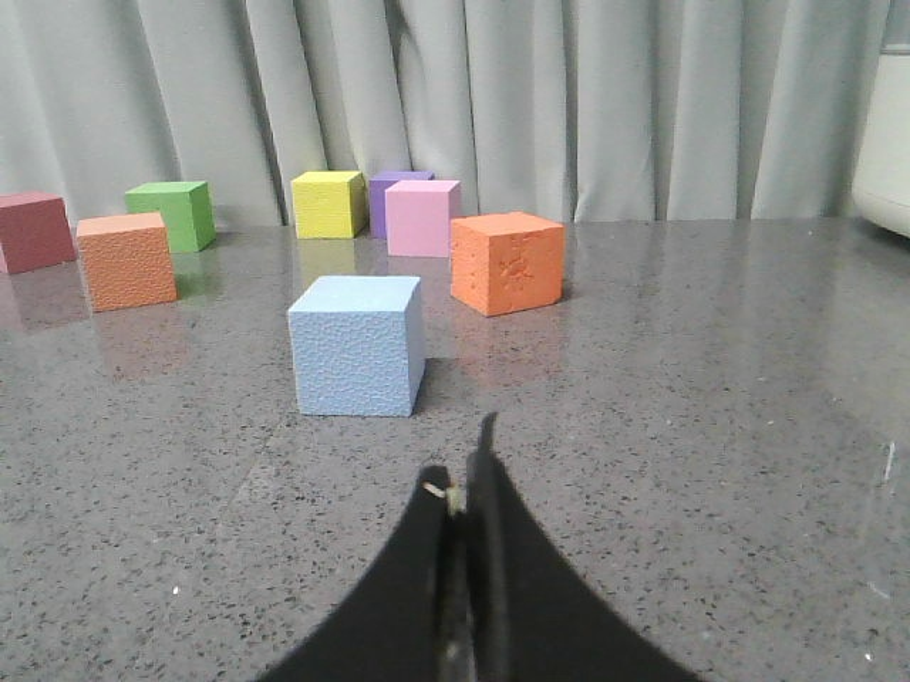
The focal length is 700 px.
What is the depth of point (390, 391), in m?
0.360
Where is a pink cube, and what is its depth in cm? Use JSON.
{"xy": [421, 206], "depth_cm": 63.6}
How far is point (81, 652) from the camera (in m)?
0.225
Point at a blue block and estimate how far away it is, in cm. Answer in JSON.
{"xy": [359, 351], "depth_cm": 35.3}
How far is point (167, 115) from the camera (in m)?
0.764
